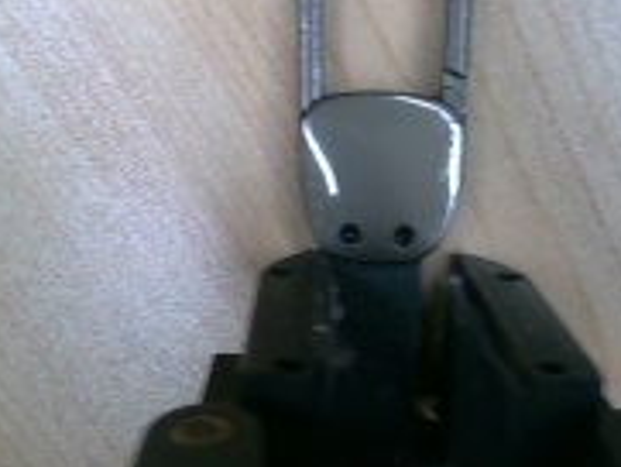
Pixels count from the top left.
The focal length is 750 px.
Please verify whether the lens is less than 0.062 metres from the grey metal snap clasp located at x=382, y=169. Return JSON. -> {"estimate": false}
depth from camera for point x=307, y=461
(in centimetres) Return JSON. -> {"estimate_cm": 7.1}
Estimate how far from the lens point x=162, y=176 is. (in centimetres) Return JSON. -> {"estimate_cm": 10.3}
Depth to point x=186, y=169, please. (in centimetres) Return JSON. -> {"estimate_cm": 10.2}
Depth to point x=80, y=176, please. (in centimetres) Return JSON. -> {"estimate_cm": 10.3}
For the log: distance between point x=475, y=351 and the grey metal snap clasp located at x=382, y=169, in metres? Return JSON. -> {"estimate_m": 0.022}
